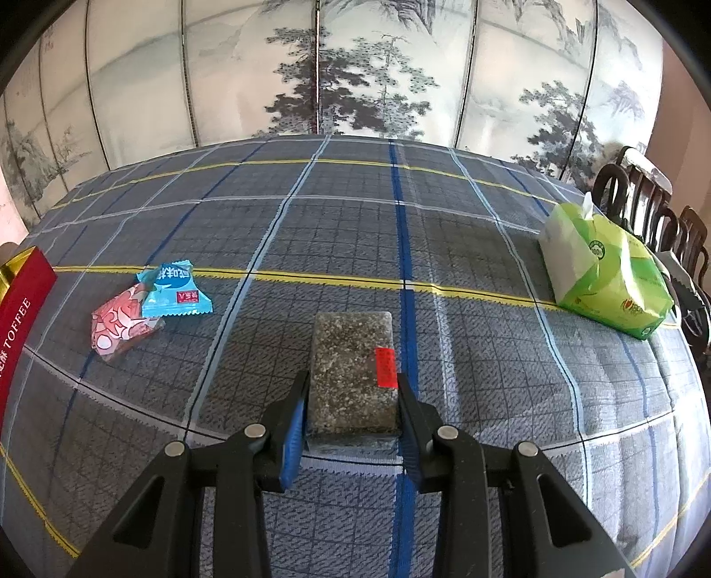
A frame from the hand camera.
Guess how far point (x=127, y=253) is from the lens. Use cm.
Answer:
19.3 cm.
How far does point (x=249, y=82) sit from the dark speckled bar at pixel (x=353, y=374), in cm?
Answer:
97.6 cm.
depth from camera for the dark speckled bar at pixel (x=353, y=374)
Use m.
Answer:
0.104 m.
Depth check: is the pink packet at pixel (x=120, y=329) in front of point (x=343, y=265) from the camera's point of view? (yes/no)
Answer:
Yes.
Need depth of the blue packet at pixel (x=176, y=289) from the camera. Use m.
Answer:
0.137 m.
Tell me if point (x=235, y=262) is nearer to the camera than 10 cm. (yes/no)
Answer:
No.
